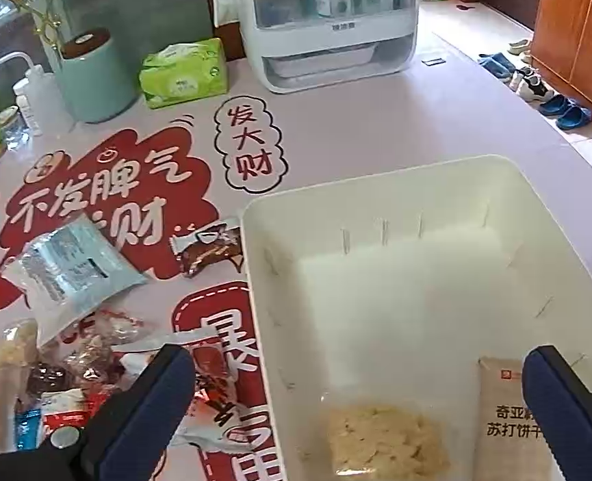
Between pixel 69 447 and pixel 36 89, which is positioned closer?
pixel 69 447

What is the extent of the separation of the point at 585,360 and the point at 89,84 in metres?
0.70

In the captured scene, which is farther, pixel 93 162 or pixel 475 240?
pixel 93 162

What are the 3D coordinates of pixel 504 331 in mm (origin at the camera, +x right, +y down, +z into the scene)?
(174, 78, 318)

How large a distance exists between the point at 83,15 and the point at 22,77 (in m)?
0.15

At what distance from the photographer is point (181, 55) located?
1.876 ft

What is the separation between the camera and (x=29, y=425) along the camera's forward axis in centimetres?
29.2

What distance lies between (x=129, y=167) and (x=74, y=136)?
0.18m

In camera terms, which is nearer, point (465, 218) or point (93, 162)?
point (465, 218)

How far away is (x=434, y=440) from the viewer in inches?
9.89

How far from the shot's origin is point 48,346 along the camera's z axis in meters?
0.36

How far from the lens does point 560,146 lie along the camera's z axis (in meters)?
0.46

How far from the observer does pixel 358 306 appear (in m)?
0.35

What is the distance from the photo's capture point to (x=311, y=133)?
0.52 meters

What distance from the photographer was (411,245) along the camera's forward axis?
385 mm

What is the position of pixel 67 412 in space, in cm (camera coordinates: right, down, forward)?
(-18.4, 13.3, 27.7)

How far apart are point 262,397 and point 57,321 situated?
20.1cm
